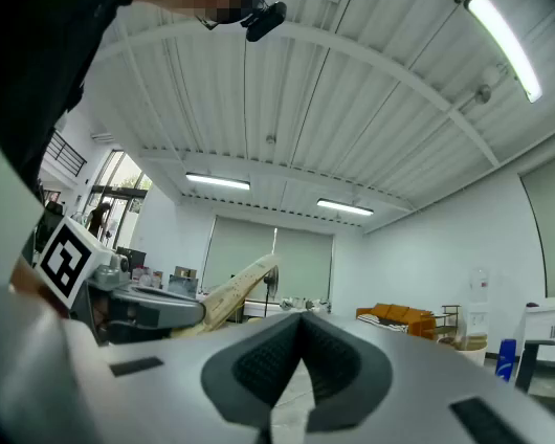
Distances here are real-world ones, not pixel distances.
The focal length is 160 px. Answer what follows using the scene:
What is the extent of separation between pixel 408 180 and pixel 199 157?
3845 millimetres

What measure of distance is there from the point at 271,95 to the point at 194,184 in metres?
3.058

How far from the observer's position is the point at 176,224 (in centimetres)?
440.7

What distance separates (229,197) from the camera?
4248mm

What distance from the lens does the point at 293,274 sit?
4.244 m

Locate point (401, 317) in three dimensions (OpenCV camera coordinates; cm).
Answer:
(247.3, 194.3, 225.4)

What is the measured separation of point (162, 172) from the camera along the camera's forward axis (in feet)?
11.081

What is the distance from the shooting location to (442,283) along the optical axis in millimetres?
1826

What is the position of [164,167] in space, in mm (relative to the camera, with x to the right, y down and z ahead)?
(-2563, -1256, 3175)

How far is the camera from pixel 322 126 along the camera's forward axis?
1.816 meters

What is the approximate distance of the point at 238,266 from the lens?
422.5 cm

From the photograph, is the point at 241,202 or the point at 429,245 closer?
the point at 429,245

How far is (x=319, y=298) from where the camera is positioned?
407.1cm

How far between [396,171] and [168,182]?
5066 millimetres

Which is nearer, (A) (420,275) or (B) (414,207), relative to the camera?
(A) (420,275)

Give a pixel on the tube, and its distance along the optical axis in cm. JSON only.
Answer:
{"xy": [236, 286], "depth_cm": 20.5}

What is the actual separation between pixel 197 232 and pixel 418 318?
5.675 metres

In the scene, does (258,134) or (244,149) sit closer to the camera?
(258,134)
